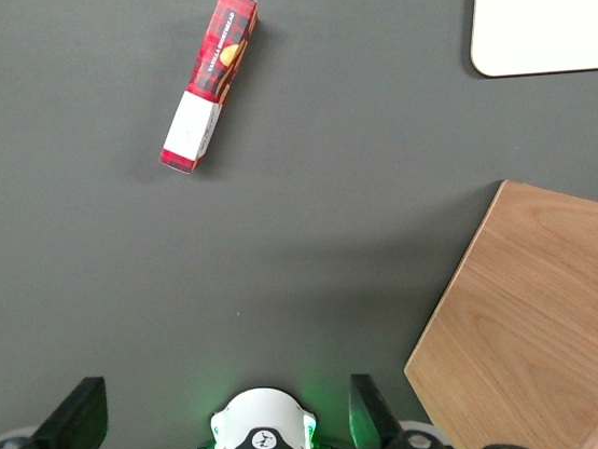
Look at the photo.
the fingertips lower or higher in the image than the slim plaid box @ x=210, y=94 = lower
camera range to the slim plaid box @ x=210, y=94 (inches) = 19
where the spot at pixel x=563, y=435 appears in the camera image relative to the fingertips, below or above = below
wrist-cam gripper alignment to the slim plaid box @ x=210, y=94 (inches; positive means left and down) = [2, -7]
